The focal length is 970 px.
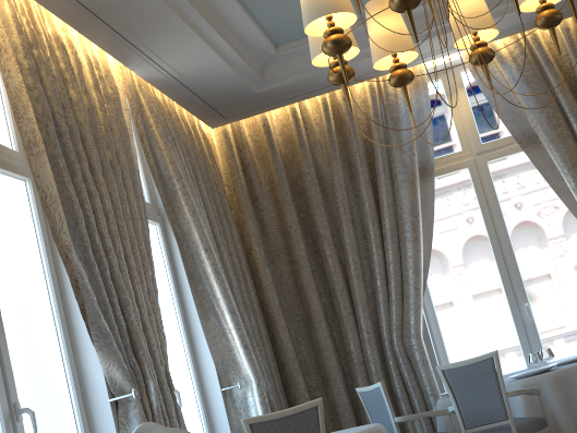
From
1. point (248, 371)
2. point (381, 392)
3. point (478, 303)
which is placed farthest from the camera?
point (478, 303)

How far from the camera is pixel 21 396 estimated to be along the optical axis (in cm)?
642

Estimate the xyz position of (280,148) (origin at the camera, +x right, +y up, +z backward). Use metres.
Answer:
(-0.08, 0.71, -10.16)

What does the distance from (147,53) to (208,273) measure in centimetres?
193

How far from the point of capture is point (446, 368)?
7.02 meters

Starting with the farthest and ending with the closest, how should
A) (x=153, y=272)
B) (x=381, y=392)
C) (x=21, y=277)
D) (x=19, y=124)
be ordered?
(x=381, y=392) > (x=153, y=272) > (x=21, y=277) > (x=19, y=124)

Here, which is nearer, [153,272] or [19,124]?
[19,124]

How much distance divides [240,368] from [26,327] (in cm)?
258

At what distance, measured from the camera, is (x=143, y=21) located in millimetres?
7141

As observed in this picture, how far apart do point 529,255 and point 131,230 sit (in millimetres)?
10368

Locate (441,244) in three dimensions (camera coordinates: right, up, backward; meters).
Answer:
(2.59, -0.48, -16.29)

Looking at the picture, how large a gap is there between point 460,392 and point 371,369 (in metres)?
2.37

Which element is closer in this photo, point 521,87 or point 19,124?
point 19,124

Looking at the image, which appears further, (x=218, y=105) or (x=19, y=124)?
(x=218, y=105)

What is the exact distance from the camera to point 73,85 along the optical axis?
267 inches

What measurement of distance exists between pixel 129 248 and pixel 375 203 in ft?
12.2

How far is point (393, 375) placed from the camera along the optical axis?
9.32 meters

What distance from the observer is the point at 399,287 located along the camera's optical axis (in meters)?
9.40

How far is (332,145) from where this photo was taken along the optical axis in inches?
386

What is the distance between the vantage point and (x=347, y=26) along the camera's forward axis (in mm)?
4656

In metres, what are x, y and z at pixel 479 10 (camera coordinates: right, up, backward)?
(1.04, 1.12, -5.21)

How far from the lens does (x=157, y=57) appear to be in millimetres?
7866

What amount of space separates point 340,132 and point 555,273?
7.22 metres
